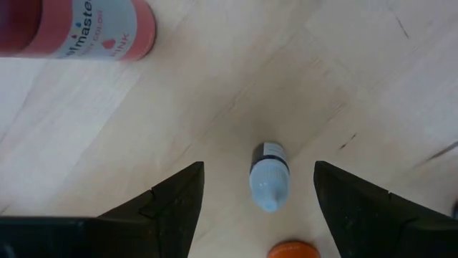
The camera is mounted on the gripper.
right or left: to end up in the horizontal centre of the frame, which way does the pink bottle at pixel 79,29 move?
right
Toward the pink bottle at pixel 79,29: must the small white-capped bottle at pixel 270,175 shift left or right in the frame?
left
Picture-wise, does getting the small white-capped bottle at pixel 270,175 to the pink bottle at pixel 79,29 require moving it down or up?
up
